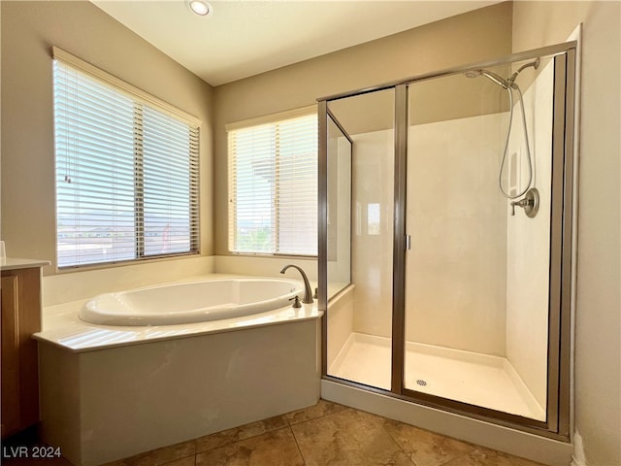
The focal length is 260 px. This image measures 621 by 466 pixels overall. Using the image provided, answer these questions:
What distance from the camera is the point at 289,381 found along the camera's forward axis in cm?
146

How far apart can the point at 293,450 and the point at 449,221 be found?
1817 mm

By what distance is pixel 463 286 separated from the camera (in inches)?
79.3

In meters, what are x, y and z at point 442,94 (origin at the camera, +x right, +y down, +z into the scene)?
(0.99, -1.03, 1.92)

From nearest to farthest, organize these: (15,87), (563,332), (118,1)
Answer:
1. (563,332)
2. (15,87)
3. (118,1)

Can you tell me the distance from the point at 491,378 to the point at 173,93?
343 cm

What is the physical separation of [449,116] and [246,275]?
2305 millimetres

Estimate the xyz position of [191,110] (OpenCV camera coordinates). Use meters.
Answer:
(-1.19, -1.23, 2.57)

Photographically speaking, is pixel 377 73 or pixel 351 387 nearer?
pixel 351 387

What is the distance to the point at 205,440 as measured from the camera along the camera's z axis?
1265 millimetres

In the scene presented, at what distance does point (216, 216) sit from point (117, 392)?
1.95 metres

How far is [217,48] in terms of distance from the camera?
7.23 feet

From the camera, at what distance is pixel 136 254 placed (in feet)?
6.98

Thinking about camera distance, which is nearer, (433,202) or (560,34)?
(560,34)

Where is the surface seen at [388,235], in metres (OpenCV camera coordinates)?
(0.65, 0.02, 2.14)

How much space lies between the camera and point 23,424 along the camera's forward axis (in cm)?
116

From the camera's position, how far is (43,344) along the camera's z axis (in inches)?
46.8

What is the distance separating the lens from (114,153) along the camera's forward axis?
192 centimetres

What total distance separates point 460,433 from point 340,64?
8.93ft

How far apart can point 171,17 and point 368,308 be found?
2735 mm

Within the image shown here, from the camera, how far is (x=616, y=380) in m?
0.90

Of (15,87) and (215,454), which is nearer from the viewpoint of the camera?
(215,454)

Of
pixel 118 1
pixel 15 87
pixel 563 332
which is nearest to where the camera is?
pixel 563 332
